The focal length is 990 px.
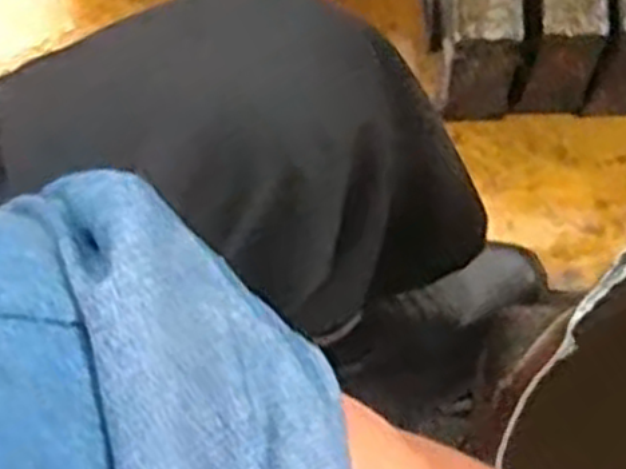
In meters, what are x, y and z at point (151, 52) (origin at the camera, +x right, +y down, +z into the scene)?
(-0.067, -0.077, 0.420)

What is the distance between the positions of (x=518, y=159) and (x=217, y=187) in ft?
2.16

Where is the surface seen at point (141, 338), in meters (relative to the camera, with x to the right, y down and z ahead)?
(-0.035, 0.022, 0.214)

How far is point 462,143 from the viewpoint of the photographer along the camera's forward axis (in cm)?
102.6

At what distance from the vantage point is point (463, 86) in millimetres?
968

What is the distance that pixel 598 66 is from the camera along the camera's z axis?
3.060 ft

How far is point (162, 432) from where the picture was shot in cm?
21.0

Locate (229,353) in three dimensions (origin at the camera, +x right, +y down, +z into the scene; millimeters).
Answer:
(-18, 26, 221)

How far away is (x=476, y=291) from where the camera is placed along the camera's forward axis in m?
0.89

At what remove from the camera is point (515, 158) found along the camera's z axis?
1028 mm

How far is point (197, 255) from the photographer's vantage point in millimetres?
234

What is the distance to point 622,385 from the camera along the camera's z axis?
71.3cm

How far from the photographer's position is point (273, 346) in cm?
23.0

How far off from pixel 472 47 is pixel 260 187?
0.52m
